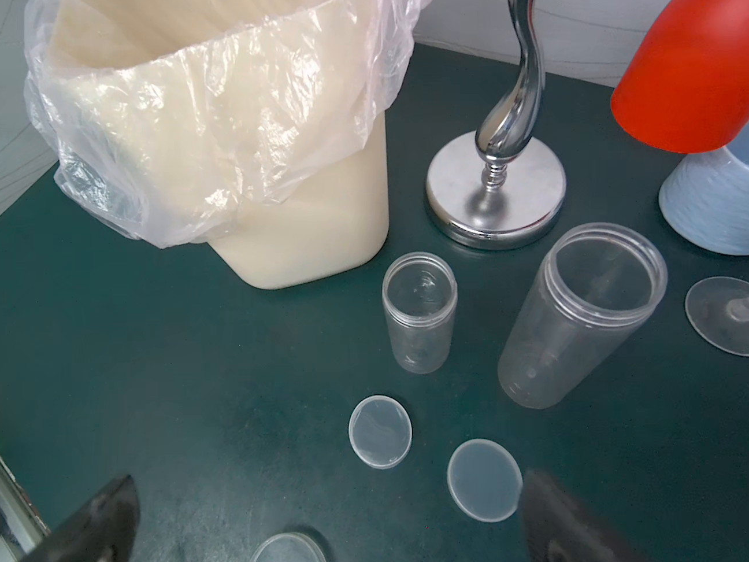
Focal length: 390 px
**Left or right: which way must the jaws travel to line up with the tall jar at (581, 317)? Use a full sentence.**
The side of the gripper that the tall jar at (581, 317) is on is the right.

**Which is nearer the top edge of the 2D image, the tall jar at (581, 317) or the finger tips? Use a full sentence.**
The tall jar at (581, 317) is closer to the top edge than the finger tips.

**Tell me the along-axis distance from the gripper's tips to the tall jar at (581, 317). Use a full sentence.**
The remaining forward travel before the fingers are even with the tall jar at (581, 317) is 0.118 m.

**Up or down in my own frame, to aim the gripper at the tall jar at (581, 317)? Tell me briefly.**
The gripper should go down.

